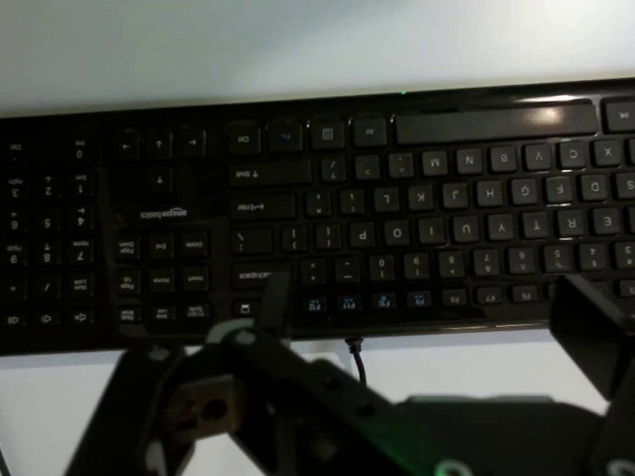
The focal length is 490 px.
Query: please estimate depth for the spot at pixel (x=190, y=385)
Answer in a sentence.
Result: By my estimate, the spot at pixel (x=190, y=385) is 10.9 cm from the camera.
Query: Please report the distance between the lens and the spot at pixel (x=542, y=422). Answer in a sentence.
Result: Relative to the camera, the spot at pixel (x=542, y=422) sits at a depth of 8.9 cm.
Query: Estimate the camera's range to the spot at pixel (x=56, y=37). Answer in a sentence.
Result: Seen from the camera, the spot at pixel (x=56, y=37) lies at a depth of 30.2 cm.
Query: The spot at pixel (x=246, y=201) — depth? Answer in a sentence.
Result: The depth of the spot at pixel (x=246, y=201) is 27.2 cm.
